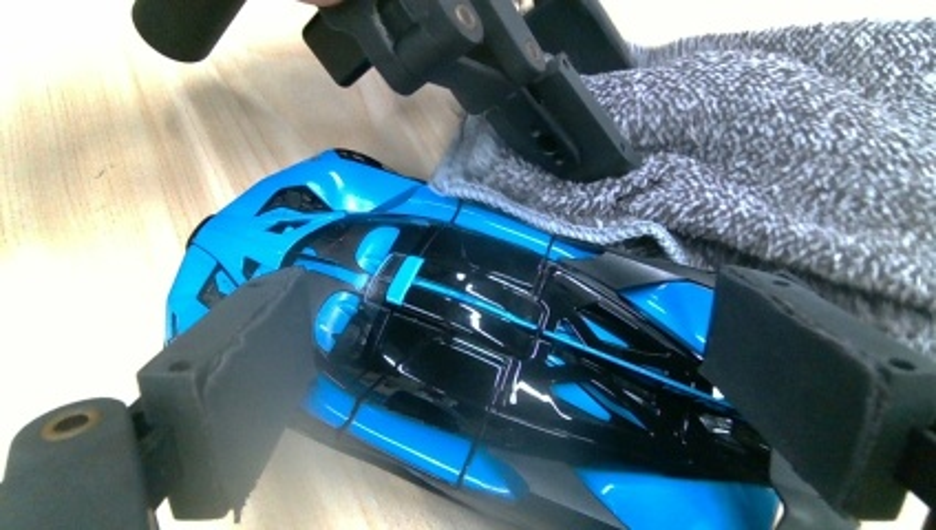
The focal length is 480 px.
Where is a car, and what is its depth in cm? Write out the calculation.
Pixel: (508, 336)
Edges: (186, 252), (769, 451)
Apparent span = √((769 − 186)² + (451 − 252)²) = 616 px
Actual span ≈ 12.1 cm
Depth = focal length × actual span / apparent span = 480 × 12.1 / 616 = 9.4 cm
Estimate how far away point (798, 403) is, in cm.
6.3
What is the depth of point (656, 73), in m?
0.14
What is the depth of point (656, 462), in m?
0.09
